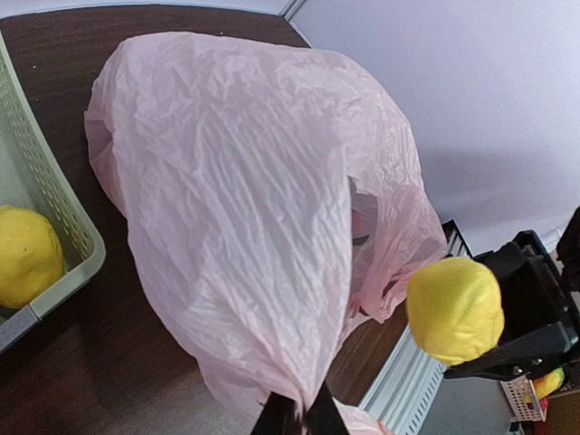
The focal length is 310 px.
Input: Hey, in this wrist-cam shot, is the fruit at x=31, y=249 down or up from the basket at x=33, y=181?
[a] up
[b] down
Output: b
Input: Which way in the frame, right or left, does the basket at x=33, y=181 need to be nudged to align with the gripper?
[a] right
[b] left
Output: a
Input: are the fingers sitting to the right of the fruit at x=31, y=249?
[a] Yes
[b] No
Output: a
